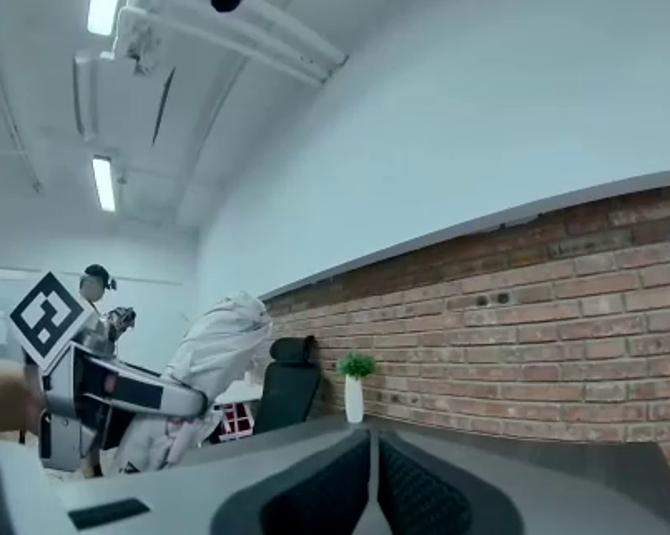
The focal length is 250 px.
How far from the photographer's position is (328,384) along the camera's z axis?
1266 mm

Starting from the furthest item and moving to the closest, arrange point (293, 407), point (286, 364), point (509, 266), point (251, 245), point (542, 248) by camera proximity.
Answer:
point (251, 245), point (286, 364), point (293, 407), point (509, 266), point (542, 248)

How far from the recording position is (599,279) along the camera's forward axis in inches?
18.29

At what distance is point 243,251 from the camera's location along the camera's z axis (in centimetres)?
218.6

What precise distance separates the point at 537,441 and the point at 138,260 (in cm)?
497.1

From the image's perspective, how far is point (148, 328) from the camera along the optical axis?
348.3 centimetres

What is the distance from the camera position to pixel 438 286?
0.869 m

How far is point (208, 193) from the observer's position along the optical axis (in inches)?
137.29

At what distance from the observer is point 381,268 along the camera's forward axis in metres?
1.108

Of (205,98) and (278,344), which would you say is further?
(205,98)

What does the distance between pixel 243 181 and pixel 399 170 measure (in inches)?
81.12

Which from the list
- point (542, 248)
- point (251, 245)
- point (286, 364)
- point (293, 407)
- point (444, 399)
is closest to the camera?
point (542, 248)

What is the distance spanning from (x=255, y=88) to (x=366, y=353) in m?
2.338

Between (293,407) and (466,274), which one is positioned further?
(293,407)

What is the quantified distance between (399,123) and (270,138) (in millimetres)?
1562

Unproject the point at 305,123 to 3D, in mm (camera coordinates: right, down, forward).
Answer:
(-225, -1009, 1695)

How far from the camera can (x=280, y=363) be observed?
1.469 m

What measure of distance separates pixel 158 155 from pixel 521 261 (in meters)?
3.631

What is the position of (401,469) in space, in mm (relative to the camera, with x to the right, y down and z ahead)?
(24, 78, 75)

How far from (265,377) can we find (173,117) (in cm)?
264.6

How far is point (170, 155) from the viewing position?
2.725 metres

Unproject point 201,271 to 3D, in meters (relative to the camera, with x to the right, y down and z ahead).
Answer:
(-1.980, 0.022, 3.612)

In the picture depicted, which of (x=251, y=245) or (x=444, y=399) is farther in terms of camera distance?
(x=251, y=245)
